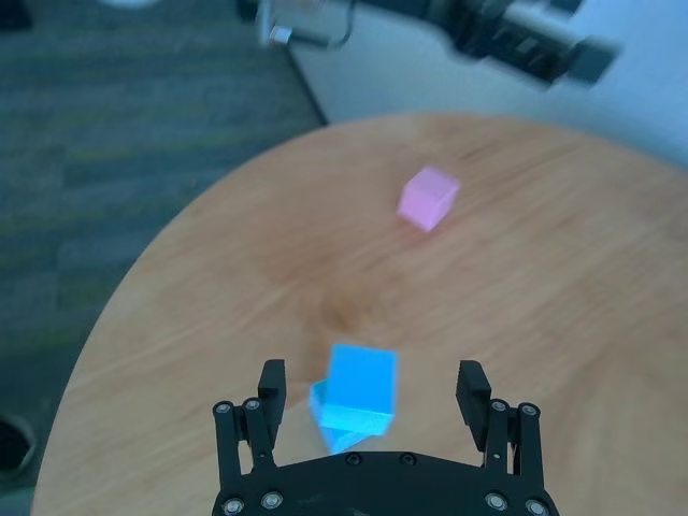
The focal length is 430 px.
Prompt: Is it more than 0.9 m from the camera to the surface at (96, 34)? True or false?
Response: true

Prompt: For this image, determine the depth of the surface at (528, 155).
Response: 0.40 m

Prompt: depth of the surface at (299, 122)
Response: 1.65 m

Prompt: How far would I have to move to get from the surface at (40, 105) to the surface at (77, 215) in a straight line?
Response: 0.63 m

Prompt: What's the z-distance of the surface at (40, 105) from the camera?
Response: 1.57 m

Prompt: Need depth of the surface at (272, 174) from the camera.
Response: 0.35 m

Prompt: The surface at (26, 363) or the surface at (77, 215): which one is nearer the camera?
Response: the surface at (26, 363)

